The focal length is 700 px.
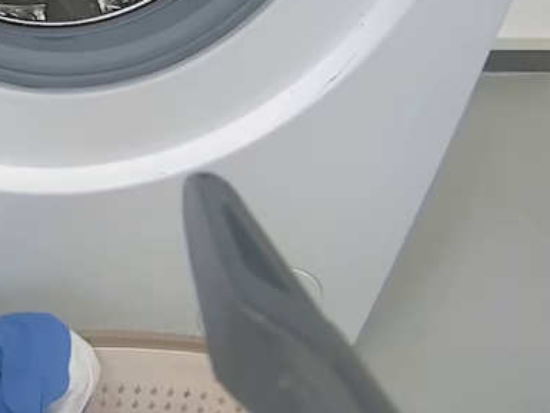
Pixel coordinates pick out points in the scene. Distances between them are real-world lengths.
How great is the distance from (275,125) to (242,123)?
0.024m

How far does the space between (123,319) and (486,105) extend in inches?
32.93

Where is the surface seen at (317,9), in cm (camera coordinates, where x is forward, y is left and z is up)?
(50.4, -2.8, 13.5)

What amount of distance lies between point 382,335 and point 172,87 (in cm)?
42.1

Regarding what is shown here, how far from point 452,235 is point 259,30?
555 millimetres

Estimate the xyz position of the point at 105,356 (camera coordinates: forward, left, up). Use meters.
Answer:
(0.525, 0.125, -0.114)

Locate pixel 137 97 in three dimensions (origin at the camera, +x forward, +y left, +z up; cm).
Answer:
(49.9, 9.6, 7.7)

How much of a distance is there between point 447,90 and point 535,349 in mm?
402

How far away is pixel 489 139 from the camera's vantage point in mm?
1188

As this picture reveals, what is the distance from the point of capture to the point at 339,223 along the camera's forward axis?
0.621m

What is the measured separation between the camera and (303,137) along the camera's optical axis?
1.795ft

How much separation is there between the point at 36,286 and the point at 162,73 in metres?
0.209

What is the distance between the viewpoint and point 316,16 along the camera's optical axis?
0.506 m

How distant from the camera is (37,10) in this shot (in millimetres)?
487

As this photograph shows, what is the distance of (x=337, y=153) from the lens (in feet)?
1.871

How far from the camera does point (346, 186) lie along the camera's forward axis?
1.957 ft

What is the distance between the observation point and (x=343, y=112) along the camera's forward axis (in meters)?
0.545

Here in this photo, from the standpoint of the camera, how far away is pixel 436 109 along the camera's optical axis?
1.882 feet
